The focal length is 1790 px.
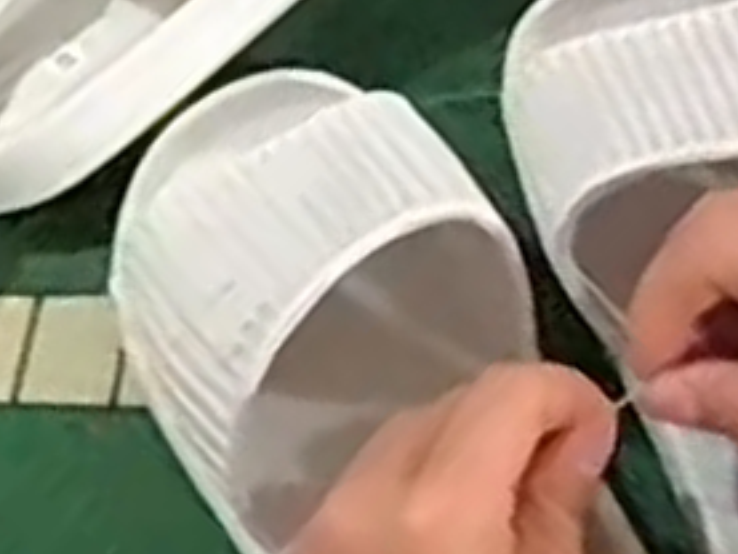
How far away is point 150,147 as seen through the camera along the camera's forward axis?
0.563 metres

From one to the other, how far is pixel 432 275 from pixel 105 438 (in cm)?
10.9

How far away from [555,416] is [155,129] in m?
0.198

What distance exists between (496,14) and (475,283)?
0.447 ft

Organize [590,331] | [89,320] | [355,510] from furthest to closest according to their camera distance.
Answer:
1. [89,320]
2. [590,331]
3. [355,510]

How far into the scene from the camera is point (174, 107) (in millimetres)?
575

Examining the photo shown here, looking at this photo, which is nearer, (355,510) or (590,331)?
(355,510)

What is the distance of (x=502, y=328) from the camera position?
0.518 meters

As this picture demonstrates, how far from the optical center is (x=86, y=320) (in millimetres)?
559

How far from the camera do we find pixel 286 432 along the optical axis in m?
0.497

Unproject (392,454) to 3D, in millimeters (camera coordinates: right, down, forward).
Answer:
(6, 42, 427)

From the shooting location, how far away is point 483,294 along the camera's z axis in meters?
0.530

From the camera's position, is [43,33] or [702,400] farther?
[43,33]

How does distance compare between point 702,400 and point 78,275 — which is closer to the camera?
point 702,400

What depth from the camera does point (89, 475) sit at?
530 mm

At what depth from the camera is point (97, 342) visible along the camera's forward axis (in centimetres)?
55.4

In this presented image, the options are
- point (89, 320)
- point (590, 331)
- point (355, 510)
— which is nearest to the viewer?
point (355, 510)

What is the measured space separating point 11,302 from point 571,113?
18.3 cm

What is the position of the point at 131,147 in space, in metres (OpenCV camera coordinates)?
(-0.076, -0.041, 0.573)

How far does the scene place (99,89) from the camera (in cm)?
56.9

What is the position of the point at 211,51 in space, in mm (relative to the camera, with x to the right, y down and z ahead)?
(-51, -73, 578)

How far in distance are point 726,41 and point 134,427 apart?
20.7 centimetres
